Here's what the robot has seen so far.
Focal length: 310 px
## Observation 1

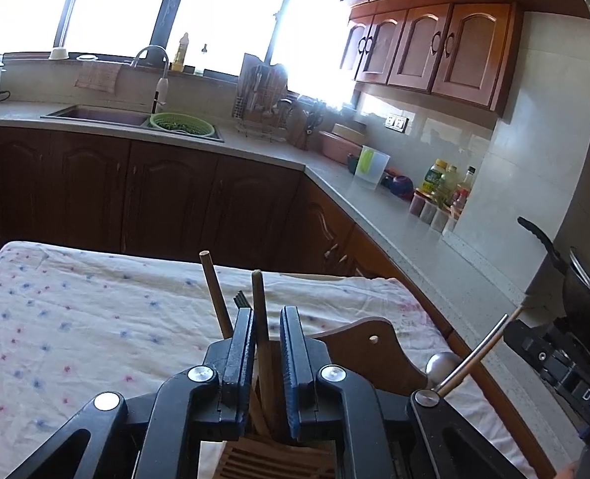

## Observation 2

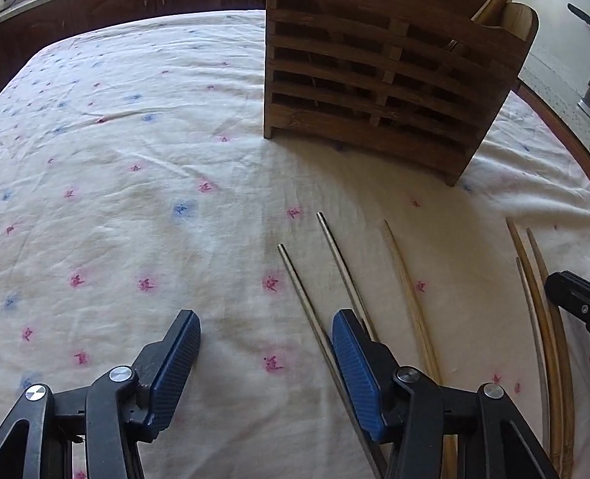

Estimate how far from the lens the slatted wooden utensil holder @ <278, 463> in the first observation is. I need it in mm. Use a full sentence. The slatted wooden utensil holder @ <278, 463> in the first observation lies at roughly 166mm from the camera.
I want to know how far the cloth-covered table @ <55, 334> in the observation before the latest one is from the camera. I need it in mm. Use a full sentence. Seen from the camera, the cloth-covered table @ <55, 334> in the observation before the latest one lies at a depth of 259mm.
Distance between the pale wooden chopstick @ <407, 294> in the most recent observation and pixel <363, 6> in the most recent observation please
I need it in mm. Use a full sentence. The pale wooden chopstick @ <407, 294> in the most recent observation and pixel <363, 6> in the most recent observation sit about 141mm from each other.
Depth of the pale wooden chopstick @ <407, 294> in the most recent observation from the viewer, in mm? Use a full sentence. The camera sees the pale wooden chopstick @ <407, 294> in the most recent observation at a depth of 138mm.
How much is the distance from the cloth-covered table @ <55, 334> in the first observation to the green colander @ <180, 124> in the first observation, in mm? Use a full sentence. Going straight from the cloth-covered table @ <55, 334> in the first observation to the green colander @ <180, 124> in the first observation covers 1161mm.
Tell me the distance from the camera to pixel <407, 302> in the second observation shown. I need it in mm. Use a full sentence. The distance between the lens and pixel <407, 302> in the second observation shown is 137mm.
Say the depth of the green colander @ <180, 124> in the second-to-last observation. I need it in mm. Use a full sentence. By my estimate, the green colander @ <180, 124> in the second-to-last observation is 1215mm from the camera.
